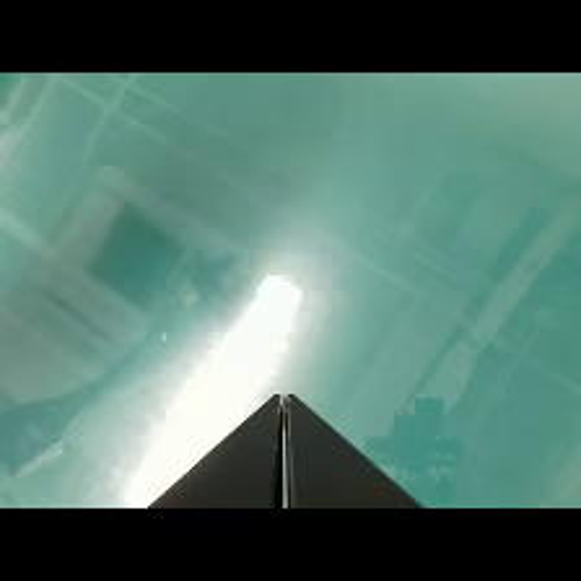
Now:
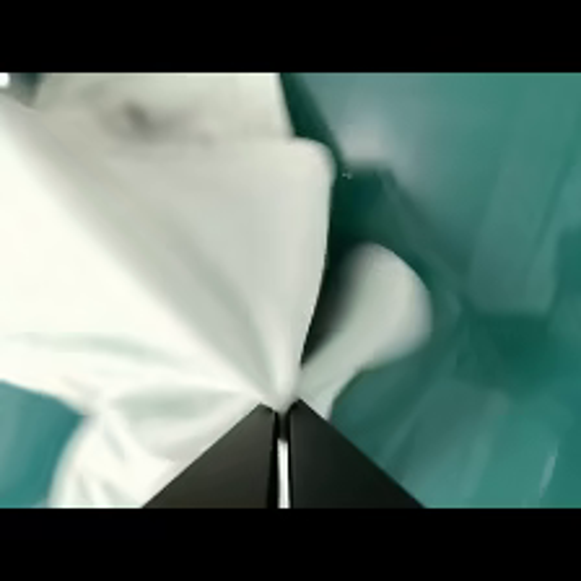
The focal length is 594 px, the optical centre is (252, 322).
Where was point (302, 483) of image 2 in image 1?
on the gripper
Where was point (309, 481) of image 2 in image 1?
on the gripper
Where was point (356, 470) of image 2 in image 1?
on the gripper
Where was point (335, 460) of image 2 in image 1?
on the gripper
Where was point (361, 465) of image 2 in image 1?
on the gripper
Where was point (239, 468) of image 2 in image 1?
on the gripper
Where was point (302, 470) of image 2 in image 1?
on the gripper
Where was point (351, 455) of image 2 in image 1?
on the gripper
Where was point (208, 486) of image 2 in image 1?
on the gripper
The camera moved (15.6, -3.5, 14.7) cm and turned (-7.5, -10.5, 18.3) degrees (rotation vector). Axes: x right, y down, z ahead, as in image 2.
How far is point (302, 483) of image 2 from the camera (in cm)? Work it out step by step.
In image 1: it moves with the camera, so can't triangulate
Depth ~ 11.7 cm
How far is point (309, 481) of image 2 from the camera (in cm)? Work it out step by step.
In image 1: it moves with the camera, so can't triangulate
Depth ~ 11.6 cm
